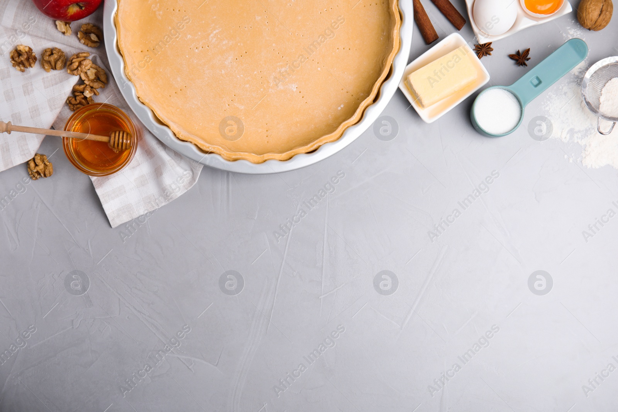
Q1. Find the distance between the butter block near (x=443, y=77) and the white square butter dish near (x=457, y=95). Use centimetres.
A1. 2.6

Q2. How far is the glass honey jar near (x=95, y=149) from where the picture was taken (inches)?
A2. 17.2

